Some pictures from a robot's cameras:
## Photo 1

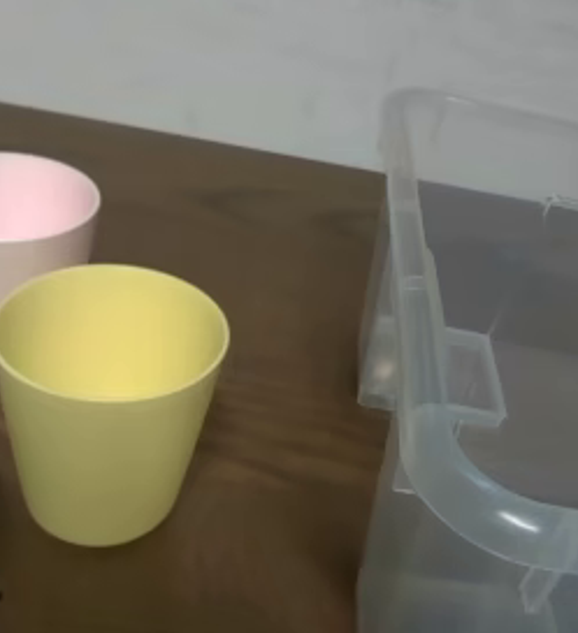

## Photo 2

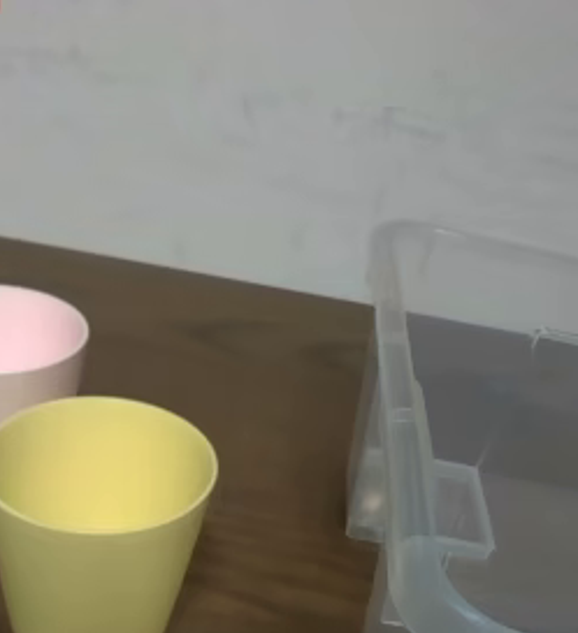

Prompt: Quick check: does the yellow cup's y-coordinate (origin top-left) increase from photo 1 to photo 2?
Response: Yes.

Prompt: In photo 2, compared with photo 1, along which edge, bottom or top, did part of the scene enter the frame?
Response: Top.

